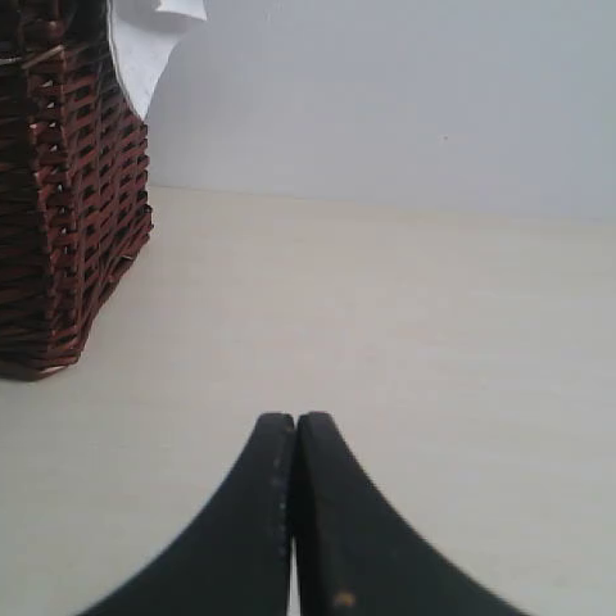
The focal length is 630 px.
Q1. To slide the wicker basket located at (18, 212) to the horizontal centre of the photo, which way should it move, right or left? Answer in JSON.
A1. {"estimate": "right"}

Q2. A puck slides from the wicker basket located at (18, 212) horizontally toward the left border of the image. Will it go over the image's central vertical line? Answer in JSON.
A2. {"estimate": "no"}

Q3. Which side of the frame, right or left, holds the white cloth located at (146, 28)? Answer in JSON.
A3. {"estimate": "left"}

